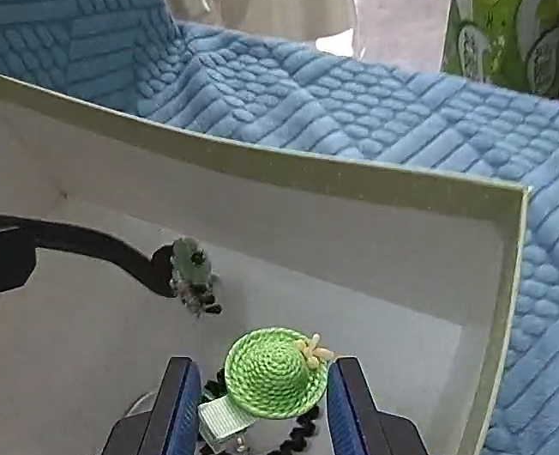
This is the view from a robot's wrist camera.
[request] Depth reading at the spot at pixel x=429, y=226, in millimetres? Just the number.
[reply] 153
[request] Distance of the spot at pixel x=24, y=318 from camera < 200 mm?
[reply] nope
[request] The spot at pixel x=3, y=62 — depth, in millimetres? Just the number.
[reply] 235
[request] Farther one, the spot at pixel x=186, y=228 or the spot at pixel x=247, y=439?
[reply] spot at pixel x=186, y=228
